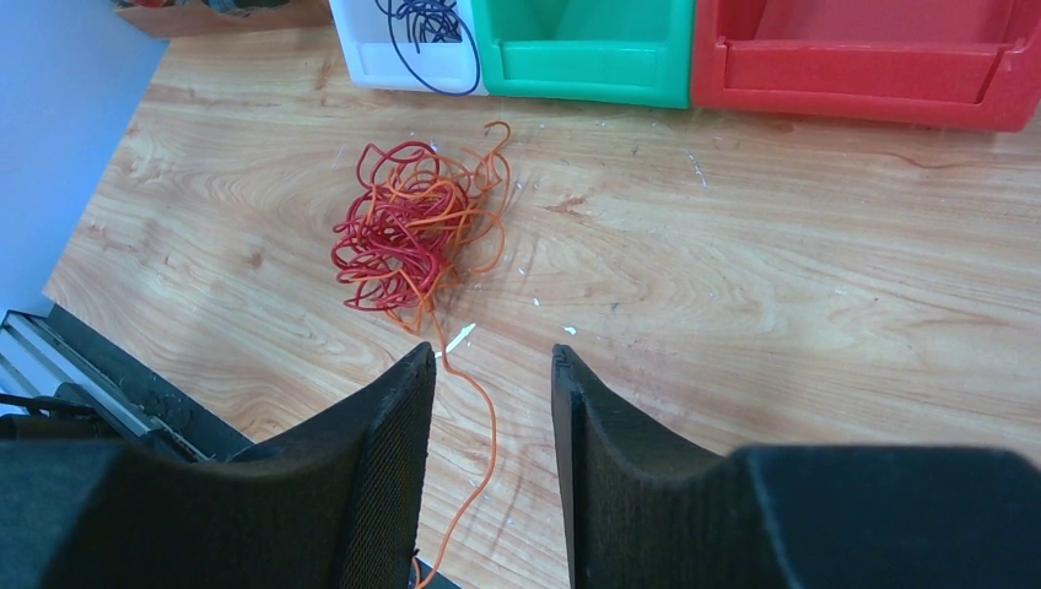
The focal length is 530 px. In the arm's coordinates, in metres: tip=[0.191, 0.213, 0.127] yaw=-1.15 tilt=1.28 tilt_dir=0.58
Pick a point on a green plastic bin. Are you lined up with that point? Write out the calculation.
Green plastic bin: at (576, 49)
Going straight down, the gripper lands at: (619, 416)
Offset right in the picture ≈ 0.006 m (measured parallel to the ground, though from here the point appears left of the landing spot)
Offset up in the picture ≈ 0.175 m
Picture right, in the arm's axes = (cos(yaw), sin(yaw)) = (cos(-1.15), sin(-1.15)) = (0.408, -0.913)
Picture up, in the arm's axes = (-sin(yaw), cos(yaw)) = (0.913, 0.408)
Move = offset right × picture right + offset up × picture up = 0.006 × (0.408, -0.913) + 0.175 × (0.913, 0.408) = (0.162, 0.066) m
Target = tip + move = (0.191, 0.213) + (0.162, 0.066) = (0.353, 0.279) m
Length of the move = √(0.162² + 0.066²) = 0.175 m
Lined up (within 0.02 m)? 0.175 ≥ 0.02, so no
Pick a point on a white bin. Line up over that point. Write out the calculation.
White bin: at (442, 61)
Going straight down, the gripper lands at: (619, 416)
Offset right in the picture ≈ -0.081 m
Offset up in the picture ≈ 0.209 m
Picture right, in the arm's axes = (cos(yaw), sin(yaw)) = (cos(-1.15), sin(-1.15)) = (0.408, -0.913)
Picture up, in the arm's axes = (-sin(yaw), cos(yaw)) = (0.913, 0.408)
Move = offset right × picture right + offset up × picture up = -0.081 × (0.408, -0.913) + 0.209 × (0.913, 0.408) = (0.158, 0.159) m
Target = tip + move = (0.191, 0.213) + (0.158, 0.159) = (0.349, 0.372) m
Length of the move = √(0.158² + 0.159²) = 0.224 m
Lined up before the move (within 0.02 m)? 0.224 ≥ 0.02, so no
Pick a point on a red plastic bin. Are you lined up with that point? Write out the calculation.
Red plastic bin: at (927, 61)
Going straight down, the gripper lands at: (619, 416)
Offset right in the picture ≈ 0.138 m
Offset up in the picture ≈ 0.112 m
Picture right, in the arm's axes = (cos(yaw), sin(yaw)) = (cos(-1.15), sin(-1.15)) = (0.408, -0.913)
Picture up, in the arm's axes = (-sin(yaw), cos(yaw)) = (0.913, 0.408)
Move = offset right × picture right + offset up × picture up = 0.138 × (0.408, -0.913) + 0.112 × (0.913, 0.408) = (0.159, -0.080) m
Target = tip + move = (0.191, 0.213) + (0.159, -0.080) = (0.350, 0.133) m
Length of the move = √(0.159² + (-0.080)²) = 0.178 m
Lined up (within 0.02 m)? 0.178 ≥ 0.02, so no
